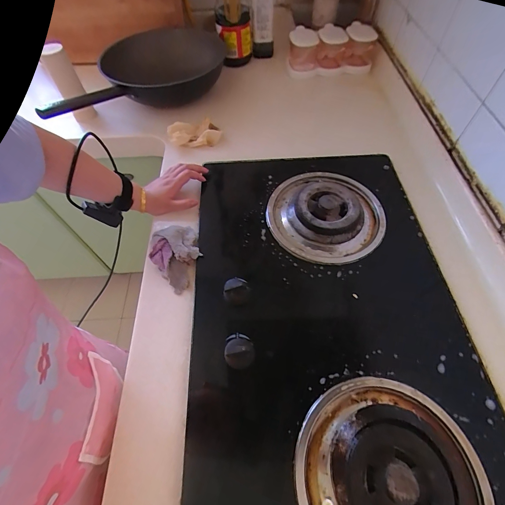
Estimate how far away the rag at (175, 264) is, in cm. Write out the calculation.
Edges: (178, 225), (178, 294)
Actual size ≈ 12.2 cm
Apparent size = 294 − 225 = 69 px
Focal length ≈ 280 px
Distance = focal length × actual size ÷ apparent size = 280 × 12.2 ÷ 69 = 49.5 cm
